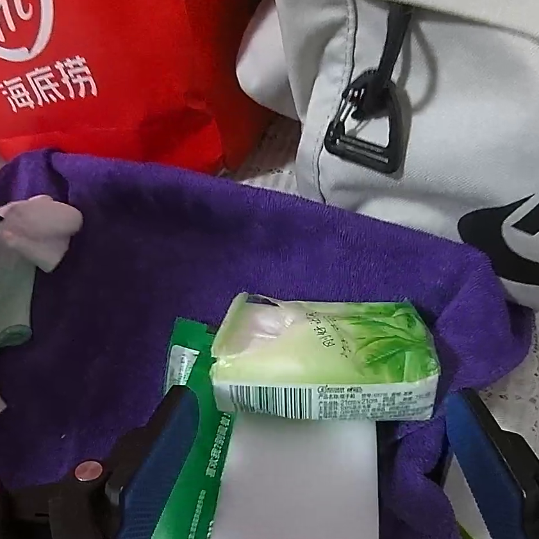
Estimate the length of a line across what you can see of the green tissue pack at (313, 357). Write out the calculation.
Real size ~ 7.6 cm
Edges: (211, 353), (438, 364)
Apparent size = sqrt((438 - 211)**2 + (364 - 353)**2) = 227 px
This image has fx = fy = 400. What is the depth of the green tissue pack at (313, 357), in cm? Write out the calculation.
Depth = focal length * real size / apparent size = 400 * 7.6 / 227 = 13.4 cm
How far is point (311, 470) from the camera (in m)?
0.114
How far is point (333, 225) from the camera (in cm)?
17.4
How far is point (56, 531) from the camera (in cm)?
5.0
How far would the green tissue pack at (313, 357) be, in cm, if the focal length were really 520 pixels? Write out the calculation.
Depth = focal length * real size / apparent size = 520 * 7.6 / 227 = 17.4 cm
